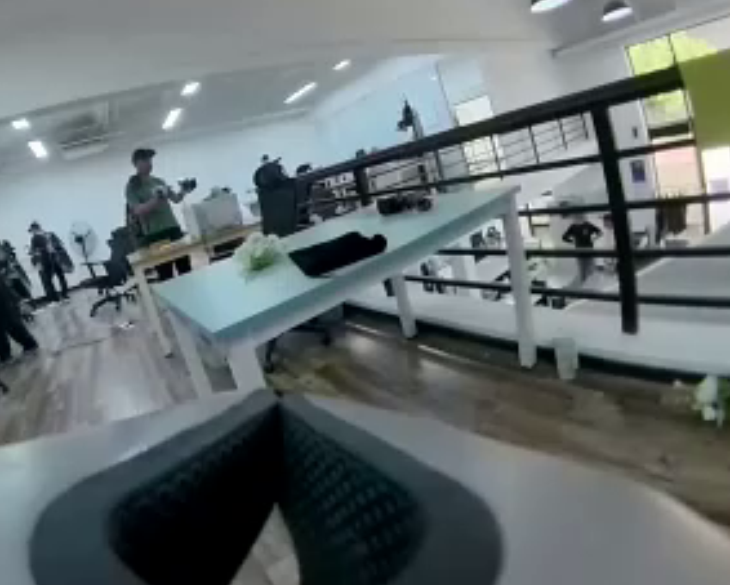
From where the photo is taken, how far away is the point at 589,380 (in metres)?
1.462

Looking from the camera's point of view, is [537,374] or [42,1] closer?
[537,374]

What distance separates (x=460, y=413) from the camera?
152.1 cm

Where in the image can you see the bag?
(336, 253)

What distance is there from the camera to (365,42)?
12.581 ft

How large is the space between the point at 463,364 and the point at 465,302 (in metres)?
0.453

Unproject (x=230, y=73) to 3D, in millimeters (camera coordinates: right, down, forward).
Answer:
(-1188, -2004, 3045)

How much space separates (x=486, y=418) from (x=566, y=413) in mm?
276

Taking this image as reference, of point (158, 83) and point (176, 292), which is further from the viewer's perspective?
point (158, 83)

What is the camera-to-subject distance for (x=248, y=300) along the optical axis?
35.22 inches

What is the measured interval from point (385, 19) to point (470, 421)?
4.477 meters

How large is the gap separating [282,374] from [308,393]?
27.8cm

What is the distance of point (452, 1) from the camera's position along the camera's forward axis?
466.0 centimetres

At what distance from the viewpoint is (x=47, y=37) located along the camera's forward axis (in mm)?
1993

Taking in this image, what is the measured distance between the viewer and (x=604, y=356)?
143.7cm

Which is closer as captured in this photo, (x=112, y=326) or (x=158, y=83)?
(x=158, y=83)

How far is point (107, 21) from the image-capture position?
7.401 ft

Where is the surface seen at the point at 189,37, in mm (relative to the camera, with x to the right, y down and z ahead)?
(-1499, -2243, 2714)
